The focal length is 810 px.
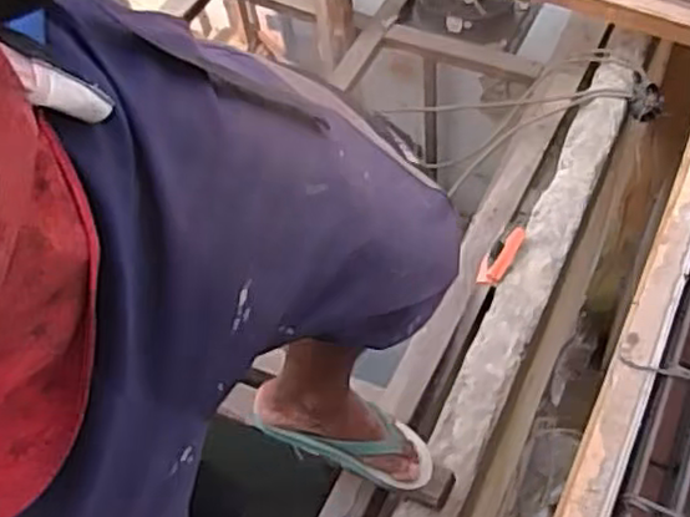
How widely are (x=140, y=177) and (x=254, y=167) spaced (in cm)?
8.0

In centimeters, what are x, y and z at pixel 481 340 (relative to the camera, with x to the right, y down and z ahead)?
(24.3, 14.5, 142.1)

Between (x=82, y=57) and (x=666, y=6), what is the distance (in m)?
1.42

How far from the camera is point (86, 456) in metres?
0.56

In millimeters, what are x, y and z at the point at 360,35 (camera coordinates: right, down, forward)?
(49, -584, 2161)

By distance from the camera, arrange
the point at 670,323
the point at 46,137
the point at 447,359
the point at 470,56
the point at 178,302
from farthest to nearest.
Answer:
the point at 470,56 > the point at 447,359 > the point at 670,323 > the point at 178,302 > the point at 46,137

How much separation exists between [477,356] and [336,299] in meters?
0.78

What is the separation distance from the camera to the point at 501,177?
1.74 metres

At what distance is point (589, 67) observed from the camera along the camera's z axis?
1.82 meters

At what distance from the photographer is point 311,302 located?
0.66 m

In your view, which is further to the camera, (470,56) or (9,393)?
(470,56)

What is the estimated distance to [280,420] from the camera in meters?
1.10

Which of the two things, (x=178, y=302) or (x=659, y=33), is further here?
(x=659, y=33)

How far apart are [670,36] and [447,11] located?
698 mm

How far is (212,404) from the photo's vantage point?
623 mm

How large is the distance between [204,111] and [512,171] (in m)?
1.28

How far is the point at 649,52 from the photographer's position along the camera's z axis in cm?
172.6

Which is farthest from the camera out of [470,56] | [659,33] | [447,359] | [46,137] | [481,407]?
[470,56]

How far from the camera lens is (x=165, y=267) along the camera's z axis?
1.886ft

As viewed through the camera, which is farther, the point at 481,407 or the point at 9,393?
the point at 481,407

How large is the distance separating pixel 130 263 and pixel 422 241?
0.839 feet

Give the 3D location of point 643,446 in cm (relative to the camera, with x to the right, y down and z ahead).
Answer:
(32.0, 20.3, 83.5)

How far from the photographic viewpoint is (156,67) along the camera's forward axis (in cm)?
54.1
